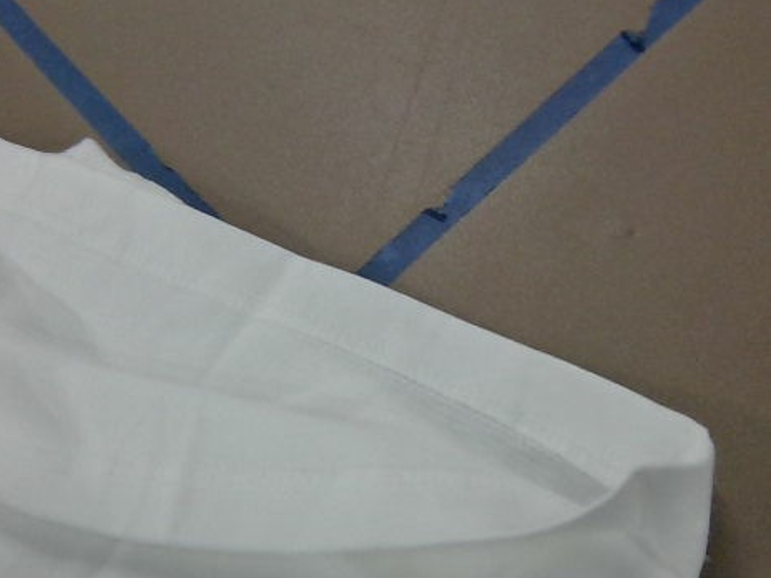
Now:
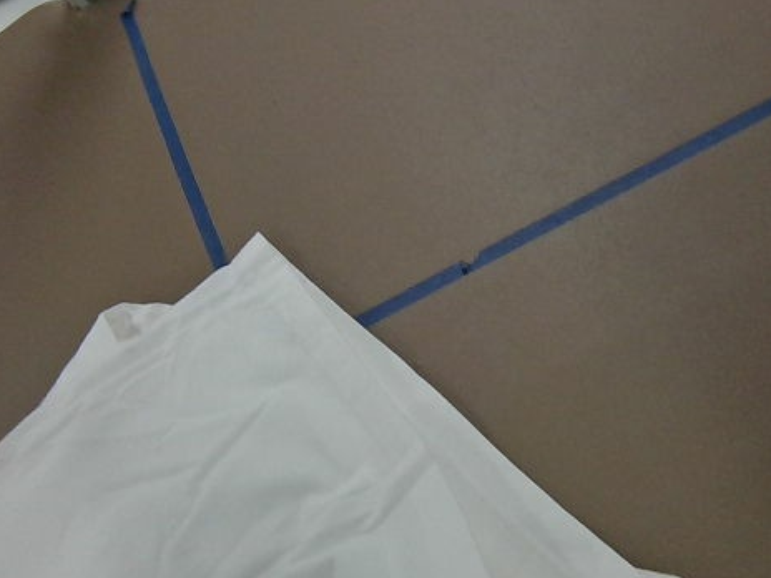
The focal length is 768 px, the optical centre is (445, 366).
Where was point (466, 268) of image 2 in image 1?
[636, 41]
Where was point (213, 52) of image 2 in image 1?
out of view
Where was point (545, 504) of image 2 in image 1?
out of view
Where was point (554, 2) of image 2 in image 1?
out of view
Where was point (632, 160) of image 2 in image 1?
out of view
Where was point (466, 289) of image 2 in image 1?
[655, 76]
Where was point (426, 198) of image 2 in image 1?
out of view
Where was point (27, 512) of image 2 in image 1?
out of view
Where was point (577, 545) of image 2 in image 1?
out of view
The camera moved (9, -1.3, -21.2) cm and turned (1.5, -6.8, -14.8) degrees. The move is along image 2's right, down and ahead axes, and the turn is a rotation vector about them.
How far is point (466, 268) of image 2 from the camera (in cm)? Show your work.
In image 1: (636, 41)
Lens distortion: small
Without the rotation = (636, 41) rotated by (-1.5, 6.8, 14.8) degrees = (811, 124)
Parallax in x = 811 - 466 = 345 px
Pixels from centre = 811 - 445 = 366 px
Depth = (focal length * move right - pixels from centre * move ahead) / parallax = (768 * 9 - 366 * (-21.2)) / 345 = (6912 - (-7759.2)) / 345 = 14671.2 / 345 = 42.5 cm
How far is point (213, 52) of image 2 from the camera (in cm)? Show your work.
In image 1: out of view, so can't triangulate
Depth: about 55.2 cm
